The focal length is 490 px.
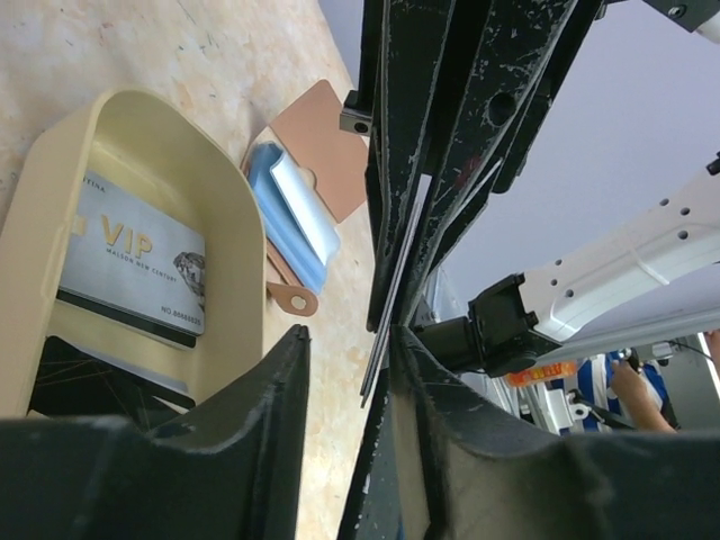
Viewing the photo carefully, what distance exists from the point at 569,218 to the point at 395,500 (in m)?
0.559

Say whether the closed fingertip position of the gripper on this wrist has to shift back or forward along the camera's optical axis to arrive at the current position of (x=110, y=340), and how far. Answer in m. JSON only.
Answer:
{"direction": "forward", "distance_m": 0.038}

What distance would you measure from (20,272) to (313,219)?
0.757 feet

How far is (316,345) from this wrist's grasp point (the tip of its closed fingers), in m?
0.213

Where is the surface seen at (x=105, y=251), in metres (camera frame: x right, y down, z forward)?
(-0.102, -0.007, 0.191)

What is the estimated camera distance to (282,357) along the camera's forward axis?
0.110 meters

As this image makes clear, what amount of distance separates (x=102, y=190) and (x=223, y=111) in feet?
0.500

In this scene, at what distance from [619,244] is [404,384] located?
0.398 metres

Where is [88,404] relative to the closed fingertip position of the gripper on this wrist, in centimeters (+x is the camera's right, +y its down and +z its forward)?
(-8.4, 2.4, 0.4)

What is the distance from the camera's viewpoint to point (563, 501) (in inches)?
1.43

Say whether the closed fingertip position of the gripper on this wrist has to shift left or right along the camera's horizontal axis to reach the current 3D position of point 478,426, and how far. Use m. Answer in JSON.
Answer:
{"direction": "right", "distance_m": 0.022}

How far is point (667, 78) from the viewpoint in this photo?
26.11 inches

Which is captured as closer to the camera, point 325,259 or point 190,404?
point 190,404

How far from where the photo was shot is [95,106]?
0.542 feet

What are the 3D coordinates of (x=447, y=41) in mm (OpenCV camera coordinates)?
(26, -68, 144)

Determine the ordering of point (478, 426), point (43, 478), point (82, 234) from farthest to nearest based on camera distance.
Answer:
point (82, 234) → point (478, 426) → point (43, 478)

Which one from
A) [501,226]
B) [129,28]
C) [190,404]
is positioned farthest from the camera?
[501,226]

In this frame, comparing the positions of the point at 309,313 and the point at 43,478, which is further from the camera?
the point at 309,313

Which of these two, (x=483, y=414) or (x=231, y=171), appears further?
(x=231, y=171)

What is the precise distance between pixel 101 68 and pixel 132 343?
14.0cm

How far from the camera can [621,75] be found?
0.674m

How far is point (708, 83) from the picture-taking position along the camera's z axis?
0.654 metres

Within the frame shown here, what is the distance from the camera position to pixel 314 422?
32.3 centimetres

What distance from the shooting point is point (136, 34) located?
10.54 inches

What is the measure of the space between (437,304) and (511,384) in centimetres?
52.8

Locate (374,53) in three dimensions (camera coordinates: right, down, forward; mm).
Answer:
(5, -76, 171)

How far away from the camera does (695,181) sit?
39.6 cm
